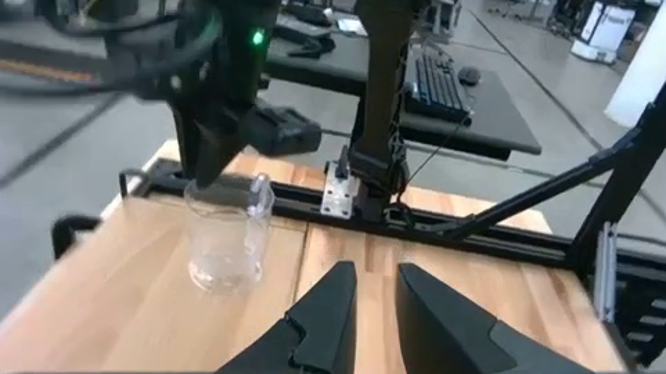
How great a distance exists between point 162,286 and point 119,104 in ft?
8.776

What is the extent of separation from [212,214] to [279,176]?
17.63 inches

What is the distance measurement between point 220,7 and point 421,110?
2.773 ft

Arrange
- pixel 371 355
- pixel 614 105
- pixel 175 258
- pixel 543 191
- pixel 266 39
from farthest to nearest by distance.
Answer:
pixel 614 105, pixel 543 191, pixel 371 355, pixel 175 258, pixel 266 39

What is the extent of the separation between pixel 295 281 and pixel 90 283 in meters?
0.178

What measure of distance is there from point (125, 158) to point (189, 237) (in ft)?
6.653

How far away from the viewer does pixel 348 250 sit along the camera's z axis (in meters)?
0.709

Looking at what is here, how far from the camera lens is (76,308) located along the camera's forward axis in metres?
0.353

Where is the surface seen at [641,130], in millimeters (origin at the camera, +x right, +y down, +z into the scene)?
(415, -75, 597)

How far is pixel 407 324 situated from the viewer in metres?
0.092

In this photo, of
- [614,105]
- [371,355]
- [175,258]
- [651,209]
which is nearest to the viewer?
[175,258]

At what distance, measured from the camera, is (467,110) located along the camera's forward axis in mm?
1067

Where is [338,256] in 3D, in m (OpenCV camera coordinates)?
(0.009, 0.108, 0.692)

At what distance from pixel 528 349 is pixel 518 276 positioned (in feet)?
2.362

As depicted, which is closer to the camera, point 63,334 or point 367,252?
point 63,334

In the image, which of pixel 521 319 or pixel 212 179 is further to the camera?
pixel 521 319

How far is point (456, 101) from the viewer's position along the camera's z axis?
1.092 meters

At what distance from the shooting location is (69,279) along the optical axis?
0.378 meters

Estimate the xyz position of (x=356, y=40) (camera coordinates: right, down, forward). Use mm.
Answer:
(64, -397, 1234)

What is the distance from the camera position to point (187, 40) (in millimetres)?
297

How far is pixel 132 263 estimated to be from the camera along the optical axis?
0.404 metres

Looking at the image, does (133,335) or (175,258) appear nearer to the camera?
(133,335)

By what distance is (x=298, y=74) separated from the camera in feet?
3.412
